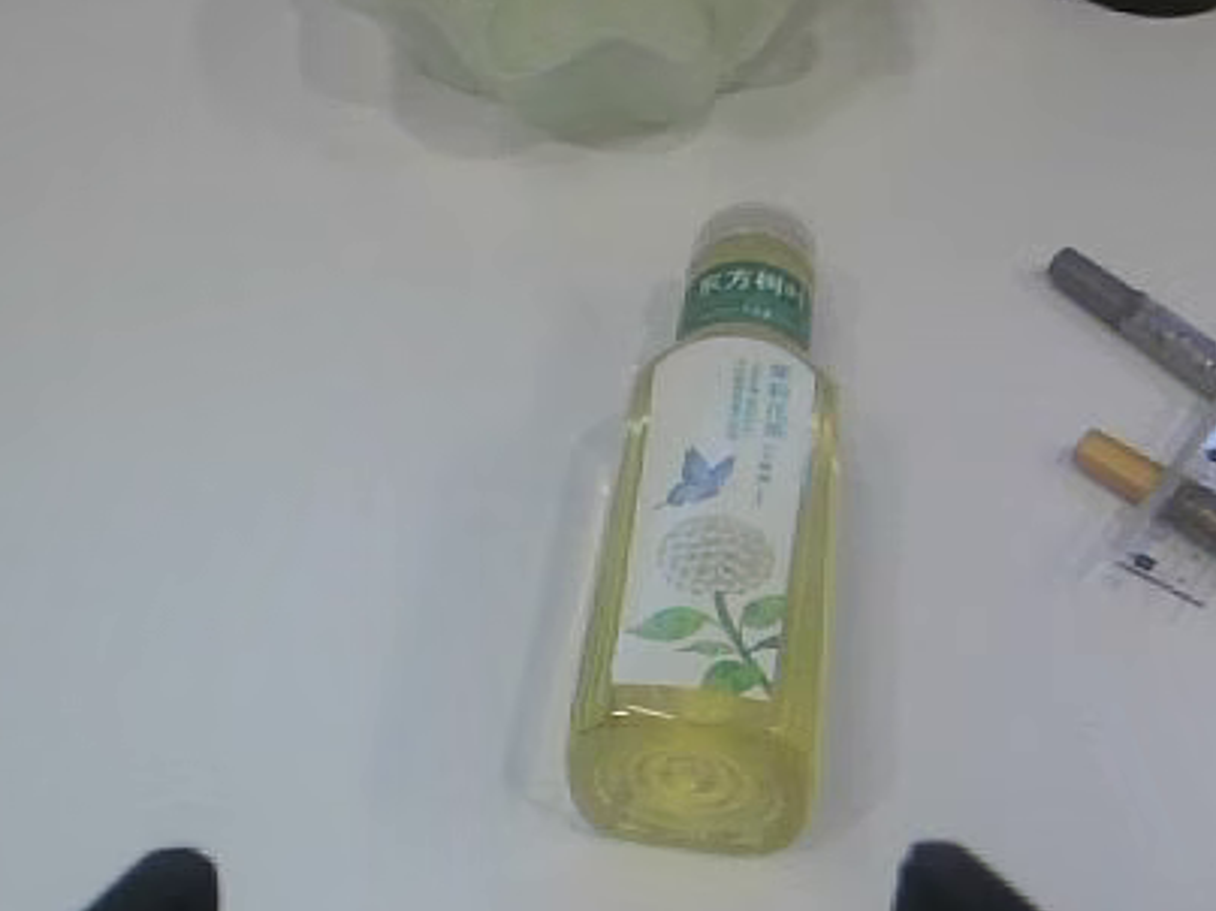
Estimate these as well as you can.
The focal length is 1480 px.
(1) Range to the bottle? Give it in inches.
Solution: 14.2 inches
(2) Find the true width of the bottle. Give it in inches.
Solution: 2.3 inches
